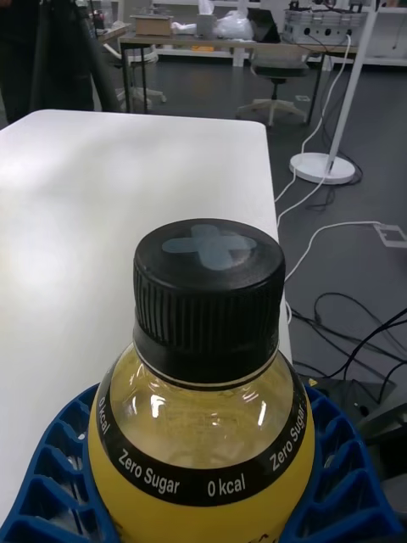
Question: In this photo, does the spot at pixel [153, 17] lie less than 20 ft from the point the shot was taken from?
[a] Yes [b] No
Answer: [a] Yes

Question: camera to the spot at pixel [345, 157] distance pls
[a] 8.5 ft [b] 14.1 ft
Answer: [a] 8.5 ft

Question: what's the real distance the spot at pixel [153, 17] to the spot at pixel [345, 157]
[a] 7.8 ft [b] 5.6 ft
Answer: [b] 5.6 ft

